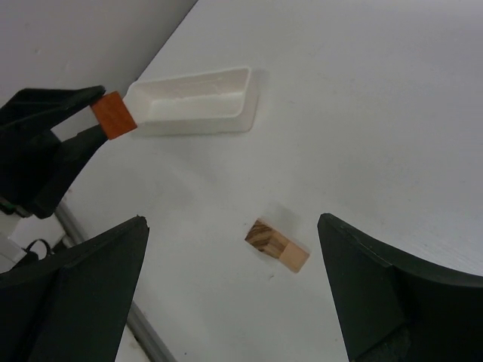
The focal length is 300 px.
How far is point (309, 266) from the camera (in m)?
0.393
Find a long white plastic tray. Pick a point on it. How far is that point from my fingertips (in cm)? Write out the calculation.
Where the fingertips would meet: pixel (232, 221), depth ~ 14.9 cm
Long white plastic tray: pixel (215, 102), depth ~ 56.6 cm
Forward = object depth - fingertip depth = 56.6 - 14.9 = 41.7 cm
Right of the fingertips ~ -4.7 cm
Down from the fingertips ~ -17.3 cm
Total distance = sqrt(forward**2 + right**2 + down**2) = sqrt(41.7**2 + (-4.7)**2 + (-17.3)**2) = 45.4 cm
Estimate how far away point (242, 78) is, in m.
0.508
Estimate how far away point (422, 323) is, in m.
0.063
